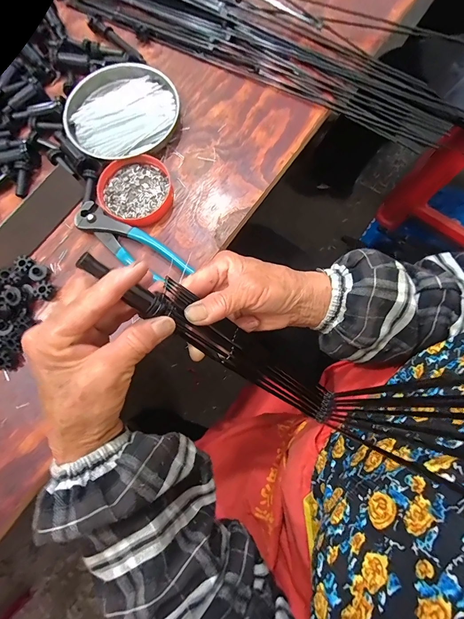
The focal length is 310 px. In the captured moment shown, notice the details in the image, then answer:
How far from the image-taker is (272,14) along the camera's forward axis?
1.280 ft

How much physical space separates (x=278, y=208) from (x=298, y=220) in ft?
0.292

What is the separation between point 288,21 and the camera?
38.8cm

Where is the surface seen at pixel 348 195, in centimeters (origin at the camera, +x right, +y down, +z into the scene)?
(44.2, -43.1, 116.5)

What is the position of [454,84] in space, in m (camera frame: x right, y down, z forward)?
(0.463, -0.467, 0.640)

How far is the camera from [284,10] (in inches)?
15.28

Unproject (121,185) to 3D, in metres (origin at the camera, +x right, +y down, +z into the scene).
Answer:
(-0.126, -0.142, 0.351)

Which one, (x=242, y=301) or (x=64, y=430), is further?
(x=242, y=301)

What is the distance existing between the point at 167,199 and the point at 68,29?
312 mm

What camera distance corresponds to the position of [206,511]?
0.264 m

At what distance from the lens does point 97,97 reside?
0.390 m

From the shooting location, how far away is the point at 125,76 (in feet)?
1.279

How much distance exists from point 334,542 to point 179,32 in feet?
1.867

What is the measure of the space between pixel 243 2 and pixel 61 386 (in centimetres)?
50.1

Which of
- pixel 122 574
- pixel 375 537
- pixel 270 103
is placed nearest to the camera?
pixel 375 537

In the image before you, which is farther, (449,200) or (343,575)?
(449,200)

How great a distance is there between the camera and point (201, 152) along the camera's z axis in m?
0.362

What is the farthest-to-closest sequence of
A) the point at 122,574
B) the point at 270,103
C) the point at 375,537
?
the point at 270,103, the point at 122,574, the point at 375,537

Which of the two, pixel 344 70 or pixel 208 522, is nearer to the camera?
pixel 208 522

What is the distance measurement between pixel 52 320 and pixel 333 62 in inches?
17.14

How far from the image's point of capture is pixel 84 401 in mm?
202

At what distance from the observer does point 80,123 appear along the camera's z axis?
37.1cm

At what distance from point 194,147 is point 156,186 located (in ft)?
0.226
